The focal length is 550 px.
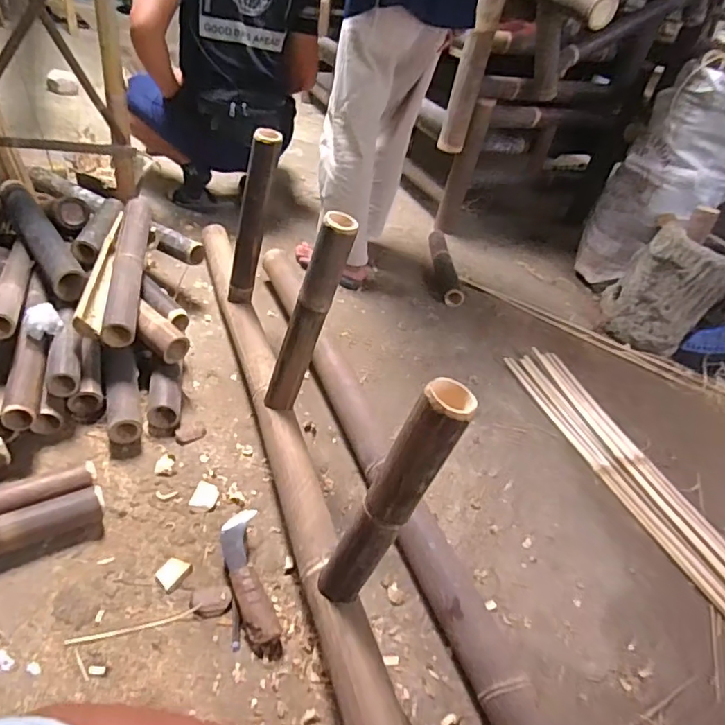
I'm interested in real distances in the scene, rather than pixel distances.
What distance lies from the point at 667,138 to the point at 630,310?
50.6 cm

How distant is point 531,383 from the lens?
1.49 metres

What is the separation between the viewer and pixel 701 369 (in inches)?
66.20

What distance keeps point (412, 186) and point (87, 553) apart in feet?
5.70

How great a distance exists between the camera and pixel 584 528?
1174 millimetres

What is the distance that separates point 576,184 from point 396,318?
1247mm

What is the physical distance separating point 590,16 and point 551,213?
1.01 metres

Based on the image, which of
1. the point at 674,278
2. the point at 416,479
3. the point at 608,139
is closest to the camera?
the point at 416,479

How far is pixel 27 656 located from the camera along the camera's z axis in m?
0.72

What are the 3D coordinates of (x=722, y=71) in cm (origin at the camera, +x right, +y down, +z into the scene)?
(93.4, -76.5, 153.1)

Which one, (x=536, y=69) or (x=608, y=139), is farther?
(x=608, y=139)

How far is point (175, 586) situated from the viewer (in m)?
0.85

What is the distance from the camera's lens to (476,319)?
1660 mm

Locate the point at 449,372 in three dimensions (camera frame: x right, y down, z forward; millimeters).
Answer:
(218, 24, 1453)

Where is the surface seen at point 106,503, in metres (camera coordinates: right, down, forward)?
(-0.456, 0.249, 0.937)

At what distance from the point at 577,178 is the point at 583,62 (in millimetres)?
455

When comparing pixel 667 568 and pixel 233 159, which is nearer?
pixel 667 568

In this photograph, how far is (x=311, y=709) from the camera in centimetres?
77.8

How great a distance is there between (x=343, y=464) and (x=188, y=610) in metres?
0.42

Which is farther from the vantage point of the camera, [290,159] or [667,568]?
[290,159]

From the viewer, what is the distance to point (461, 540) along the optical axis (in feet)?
3.50

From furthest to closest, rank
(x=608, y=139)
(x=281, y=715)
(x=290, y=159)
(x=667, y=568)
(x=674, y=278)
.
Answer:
(x=290, y=159) > (x=608, y=139) > (x=674, y=278) > (x=667, y=568) > (x=281, y=715)

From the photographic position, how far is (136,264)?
1.16m
